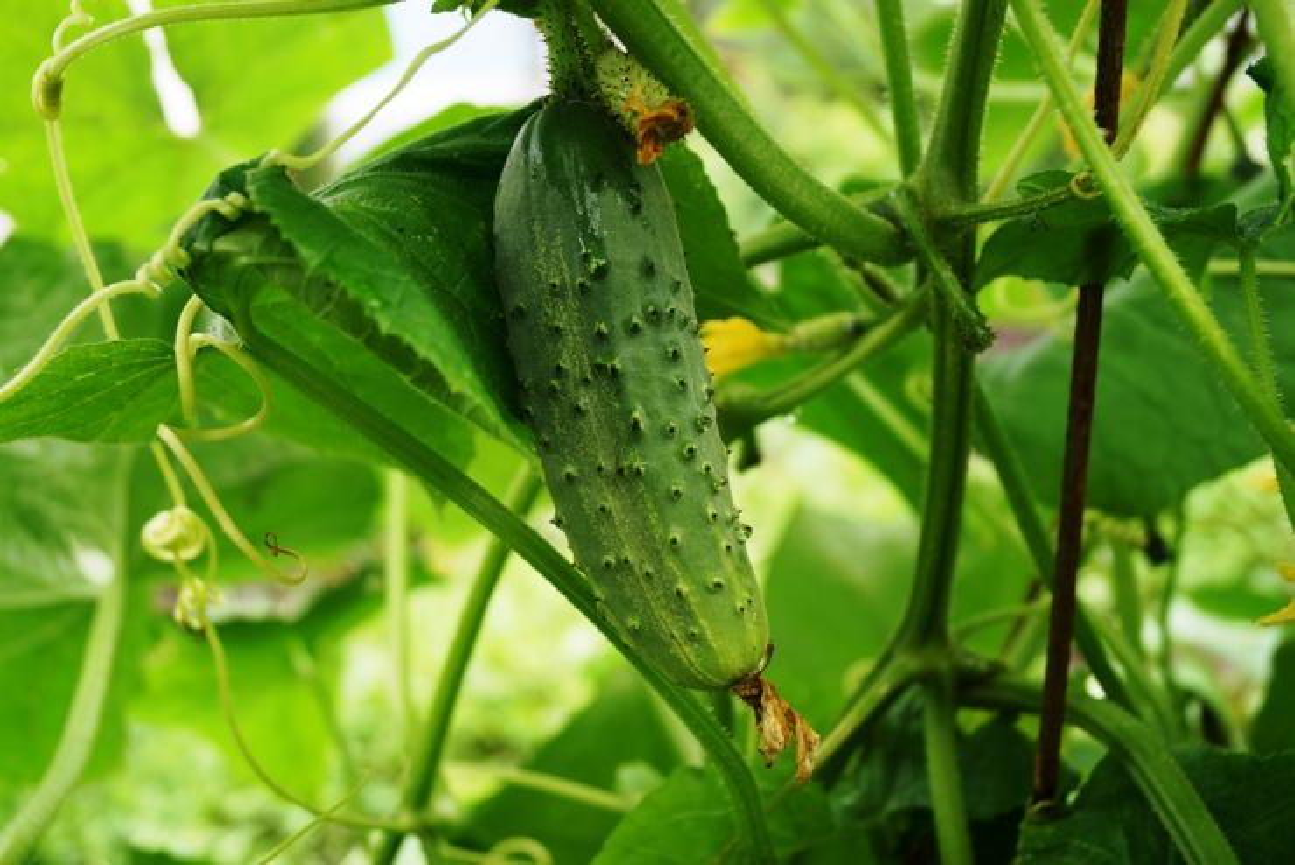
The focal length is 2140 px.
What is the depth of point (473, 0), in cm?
38.5
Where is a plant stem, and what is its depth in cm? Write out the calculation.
Pixel: (942, 485)
Endpoints: (928, 643), (945, 307)
Apparent span = √((945 − 928)² + (643 − 307)²) = 336 px
Physical span ≈ 7.2 cm
Distance = focal length × physical span ÷ apparent span = 2140 × 7.2 ÷ 336 = 45.9 cm
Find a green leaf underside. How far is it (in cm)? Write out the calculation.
Pixel: (375, 289)
Endpoints: (256, 170), (501, 412)
Apparent span = √((501 − 256)² + (412 − 170)²) = 344 px
Physical span ≈ 5.6 cm
Distance = focal length × physical span ÷ apparent span = 2140 × 5.6 ÷ 344 = 34.8 cm
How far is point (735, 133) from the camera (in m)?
0.39
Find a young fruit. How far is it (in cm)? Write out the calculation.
Pixel: (622, 394)
Endpoints: (548, 105), (711, 689)
Apparent span = √((711 − 548)² + (689 − 105)²) = 606 px
Physical span ≈ 10.5 cm
Distance = focal length × physical span ÷ apparent span = 2140 × 10.5 ÷ 606 = 37.1 cm
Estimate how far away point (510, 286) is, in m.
0.38
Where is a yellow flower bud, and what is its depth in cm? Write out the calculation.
Pixel: (737, 345)
Endpoints: (702, 345), (784, 342)
Apparent span = √((784 − 702)² + (345 − 342)²) = 82 px
Physical span ≈ 1.9 cm
Distance = focal length × physical span ÷ apparent span = 2140 × 1.9 ÷ 82 = 49.6 cm
